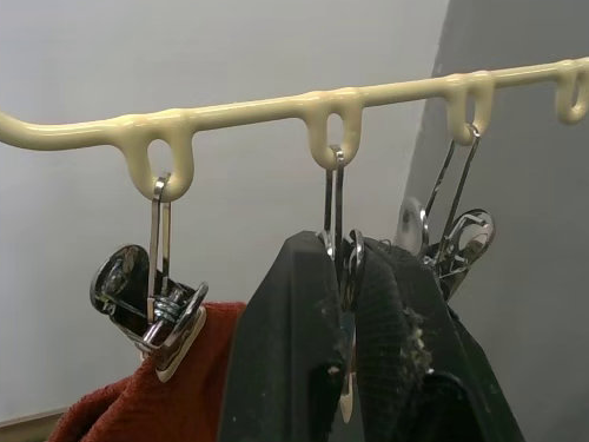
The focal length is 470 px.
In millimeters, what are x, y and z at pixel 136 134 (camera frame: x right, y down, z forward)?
(-38, -21, 112)

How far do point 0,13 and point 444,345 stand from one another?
64.1cm

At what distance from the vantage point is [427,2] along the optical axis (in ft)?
2.421

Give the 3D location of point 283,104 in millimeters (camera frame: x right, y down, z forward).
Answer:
(-3, -31, 124)

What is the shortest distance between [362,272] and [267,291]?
21mm

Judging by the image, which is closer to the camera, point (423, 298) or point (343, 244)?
point (423, 298)

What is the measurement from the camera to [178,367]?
0.383ft

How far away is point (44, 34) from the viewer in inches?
22.13

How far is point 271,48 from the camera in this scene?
0.680m

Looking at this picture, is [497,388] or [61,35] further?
[61,35]

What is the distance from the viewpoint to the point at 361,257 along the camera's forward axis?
9.2 centimetres

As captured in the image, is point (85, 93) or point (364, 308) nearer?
point (364, 308)

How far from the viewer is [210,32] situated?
636mm

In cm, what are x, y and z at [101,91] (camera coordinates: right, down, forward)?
(-25.5, -17.1, 62.0)

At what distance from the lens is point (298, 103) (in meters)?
0.123

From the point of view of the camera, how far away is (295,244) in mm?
92

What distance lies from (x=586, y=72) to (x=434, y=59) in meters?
0.675

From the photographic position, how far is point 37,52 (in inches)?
22.40

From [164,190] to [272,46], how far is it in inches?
23.84

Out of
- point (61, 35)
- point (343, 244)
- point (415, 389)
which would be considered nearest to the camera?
point (415, 389)

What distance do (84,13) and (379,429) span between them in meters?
0.631

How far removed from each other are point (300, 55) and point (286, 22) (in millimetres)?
53

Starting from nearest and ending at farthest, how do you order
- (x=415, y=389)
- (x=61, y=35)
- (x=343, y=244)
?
1. (x=415, y=389)
2. (x=343, y=244)
3. (x=61, y=35)
